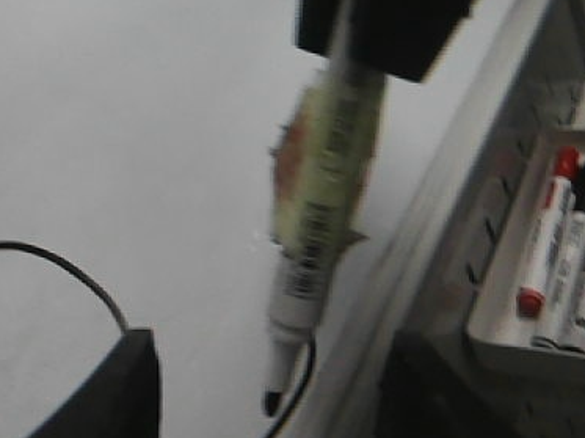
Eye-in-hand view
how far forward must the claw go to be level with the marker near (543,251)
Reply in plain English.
33.0 cm.
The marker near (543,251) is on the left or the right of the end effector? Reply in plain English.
right
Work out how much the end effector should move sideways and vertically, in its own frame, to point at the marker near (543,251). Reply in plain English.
Move 17.3 cm to the right and 14.6 cm down.
